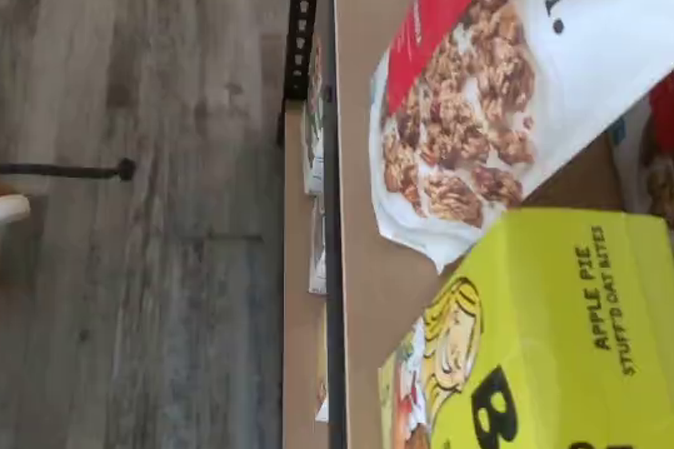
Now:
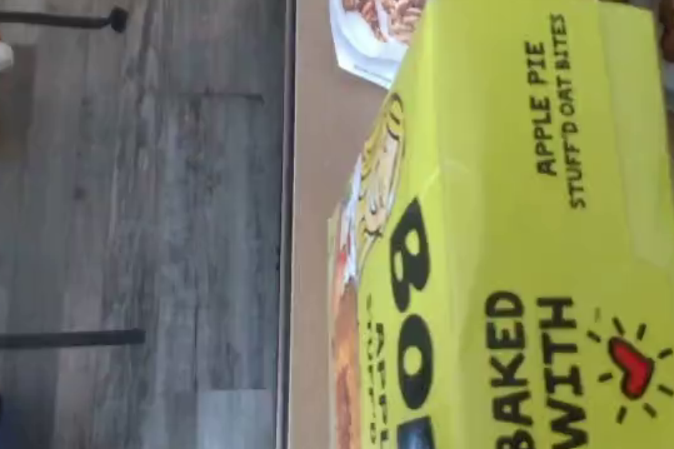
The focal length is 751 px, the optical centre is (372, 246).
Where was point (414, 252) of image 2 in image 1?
[501, 409]
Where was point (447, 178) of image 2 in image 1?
[528, 353]
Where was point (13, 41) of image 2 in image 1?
[26, 192]
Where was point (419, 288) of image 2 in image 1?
[508, 439]
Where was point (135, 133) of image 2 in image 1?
[140, 275]
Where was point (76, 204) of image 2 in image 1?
[82, 346]
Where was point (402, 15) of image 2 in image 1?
[441, 198]
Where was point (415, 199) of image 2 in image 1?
[499, 367]
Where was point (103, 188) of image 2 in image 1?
[108, 329]
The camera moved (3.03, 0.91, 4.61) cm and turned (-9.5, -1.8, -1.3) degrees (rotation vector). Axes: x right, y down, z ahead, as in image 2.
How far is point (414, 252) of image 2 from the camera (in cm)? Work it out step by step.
Same point in image 1: (501, 409)
Lens distortion: small
Without the rotation = (501, 409) rotated by (9.5, 1.8, 1.3) degrees = (520, 286)
Shift in x = 520 − 414 = 106 px
Pixels from centre = 520 − 372 = 148 px
Depth = (focal length × move right − pixels from centre × move ahead) / shift = (751 × 3.03 − 148 × 4.61) / 106 = (2275.53 − 682.28) / 106 = 1593.25 / 106 = 15.0 cm
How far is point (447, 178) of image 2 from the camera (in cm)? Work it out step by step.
Same point in image 1: (528, 353)
Lens distortion: small
Without the rotation = (528, 353) rotated by (9.5, 1.8, 1.3) degrees = (550, 232)
Shift in x = 550 − 447 = 103 px
Pixels from centre = 550 − 372 = 178 px
Depth = (focal length × move right − pixels from centre × move ahead) / shift = (751 × 3.03 − 178 × 4.61) / 103 = (2275.53 − 820.58) / 103 = 1454.95 / 103 = 14.1 cm
